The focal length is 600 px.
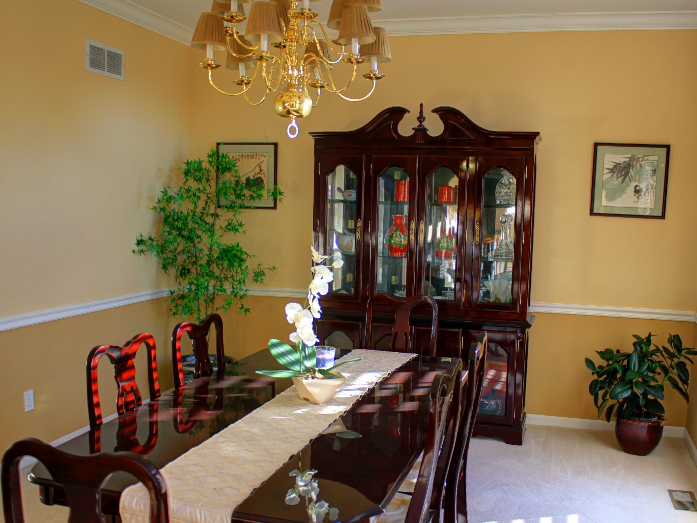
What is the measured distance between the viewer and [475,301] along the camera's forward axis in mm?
3757

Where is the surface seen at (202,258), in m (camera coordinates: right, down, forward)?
(-1.03, -0.02, 4.21)

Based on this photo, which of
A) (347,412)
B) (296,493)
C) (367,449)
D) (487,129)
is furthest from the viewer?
(487,129)

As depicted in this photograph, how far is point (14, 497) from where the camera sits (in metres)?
1.28

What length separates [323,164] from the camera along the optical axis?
3.95 metres

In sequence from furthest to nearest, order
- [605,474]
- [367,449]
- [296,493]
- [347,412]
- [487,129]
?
[487,129] > [605,474] > [347,412] > [367,449] > [296,493]

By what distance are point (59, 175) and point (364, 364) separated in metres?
2.09

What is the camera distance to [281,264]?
454 centimetres

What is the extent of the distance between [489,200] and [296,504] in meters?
2.69

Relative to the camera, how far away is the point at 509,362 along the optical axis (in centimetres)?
372

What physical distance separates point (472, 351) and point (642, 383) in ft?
6.51

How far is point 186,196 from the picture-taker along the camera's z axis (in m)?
4.25

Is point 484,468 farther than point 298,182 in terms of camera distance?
No

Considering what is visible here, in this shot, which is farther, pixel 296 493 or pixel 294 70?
pixel 294 70

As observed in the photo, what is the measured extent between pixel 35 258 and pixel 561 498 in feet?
10.2

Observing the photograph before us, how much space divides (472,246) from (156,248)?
2.11 m

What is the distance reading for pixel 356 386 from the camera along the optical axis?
247 centimetres

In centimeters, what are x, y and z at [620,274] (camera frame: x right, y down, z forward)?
(182, 9, 397)

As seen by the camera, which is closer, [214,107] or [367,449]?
[367,449]

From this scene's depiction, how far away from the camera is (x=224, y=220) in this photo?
4.60m

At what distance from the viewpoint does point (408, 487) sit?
2706 millimetres

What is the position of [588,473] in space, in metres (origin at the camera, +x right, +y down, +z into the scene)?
(1.35, 1.20, 3.33)

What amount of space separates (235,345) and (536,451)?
236 centimetres
